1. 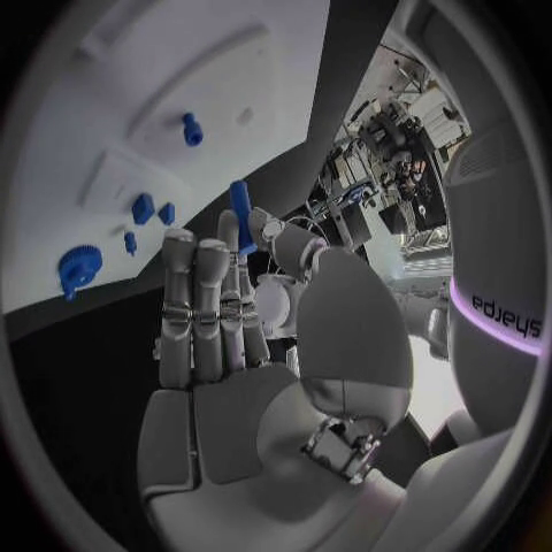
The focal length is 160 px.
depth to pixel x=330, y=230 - 121.5 centimeters
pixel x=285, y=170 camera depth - 26.7 centimeters
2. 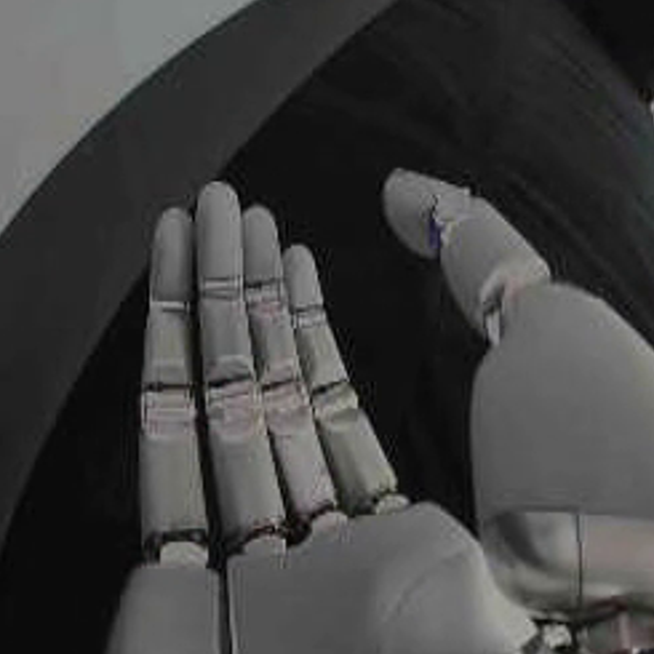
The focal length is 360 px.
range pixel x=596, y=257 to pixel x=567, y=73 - 105.7 centimeters
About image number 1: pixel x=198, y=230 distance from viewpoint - 28.3 centimeters
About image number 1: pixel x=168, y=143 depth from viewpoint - 8.9 centimeters
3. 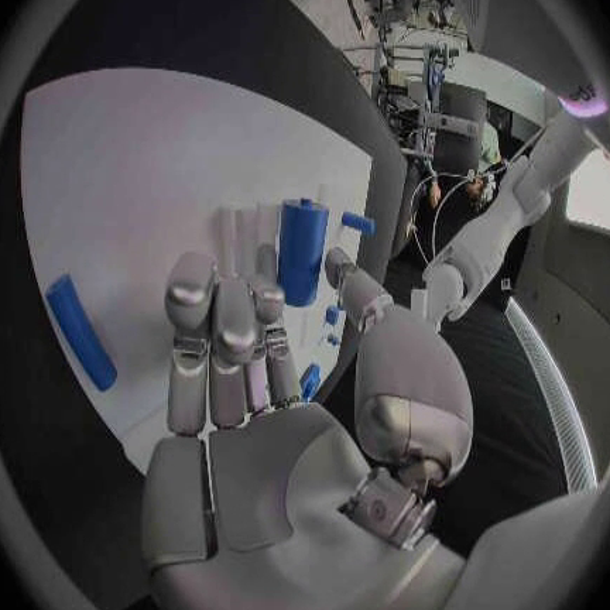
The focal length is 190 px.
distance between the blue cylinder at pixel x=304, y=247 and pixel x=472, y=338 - 222.0 centimeters
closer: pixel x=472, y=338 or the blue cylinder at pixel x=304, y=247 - the blue cylinder at pixel x=304, y=247
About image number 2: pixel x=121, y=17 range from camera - 11.7 centimeters
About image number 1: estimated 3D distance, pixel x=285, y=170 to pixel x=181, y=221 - 20.0 centimeters
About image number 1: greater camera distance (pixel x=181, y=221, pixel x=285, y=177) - pixel x=285, y=177
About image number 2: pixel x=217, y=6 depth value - 16.7 centimeters
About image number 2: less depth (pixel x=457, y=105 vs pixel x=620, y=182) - pixel x=457, y=105
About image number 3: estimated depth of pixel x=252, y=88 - 8.8 centimeters
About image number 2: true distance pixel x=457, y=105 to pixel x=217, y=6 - 110.3 centimeters
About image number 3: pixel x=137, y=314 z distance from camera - 8.2 centimeters
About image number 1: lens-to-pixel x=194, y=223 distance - 25.0 centimeters
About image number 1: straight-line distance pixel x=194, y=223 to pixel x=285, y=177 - 19.5 centimeters
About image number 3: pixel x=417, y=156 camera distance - 90.1 centimeters
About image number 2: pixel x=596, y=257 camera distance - 100.4 centimeters
